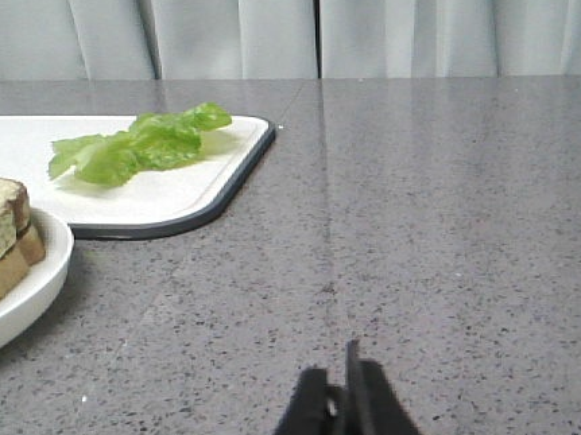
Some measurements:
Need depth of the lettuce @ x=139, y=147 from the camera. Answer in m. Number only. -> 0.495
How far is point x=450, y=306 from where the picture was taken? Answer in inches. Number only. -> 11.9
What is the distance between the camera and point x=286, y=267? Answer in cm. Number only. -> 34.8
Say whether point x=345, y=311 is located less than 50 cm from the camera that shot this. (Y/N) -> Y.
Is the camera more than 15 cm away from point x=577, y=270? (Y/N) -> Y.
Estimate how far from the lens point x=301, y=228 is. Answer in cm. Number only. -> 39.4
